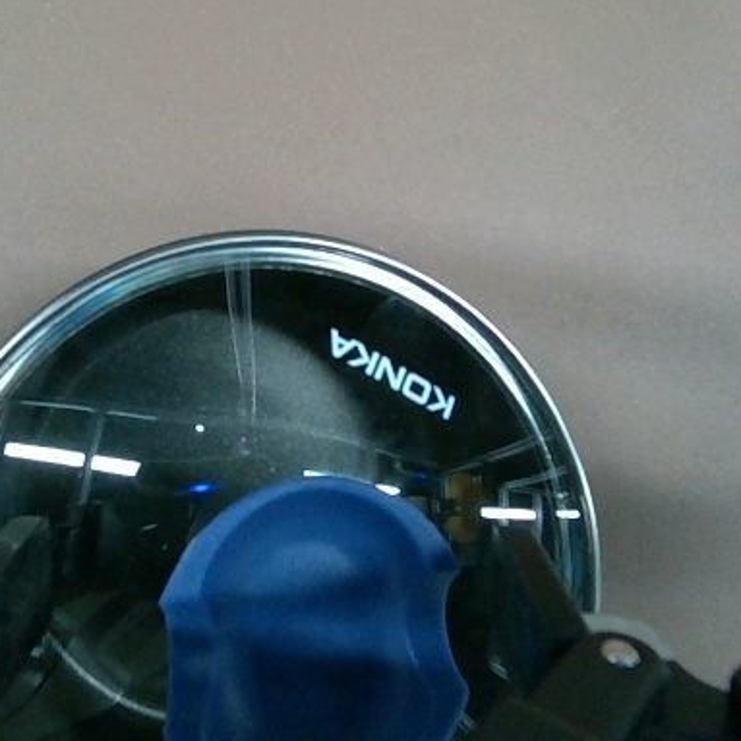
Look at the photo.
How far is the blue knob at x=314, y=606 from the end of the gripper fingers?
Around 1.9 centimetres

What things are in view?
A round glass-like lid with a blue knob, and dark gripper parts at the lower right.

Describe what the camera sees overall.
A round, shiny lid with a metal rim and a blue knob fills the lower part of the view, with white lettering near its edge. Bright lights and parts of the room are reflected in its dark surface. Dark mechanical parts, probably the gripper's, reach in at the lower right, and the area around the lid is a plain greyish brown.

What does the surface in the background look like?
It is a plain, greyish-brown surface with some soft shadows on the right.

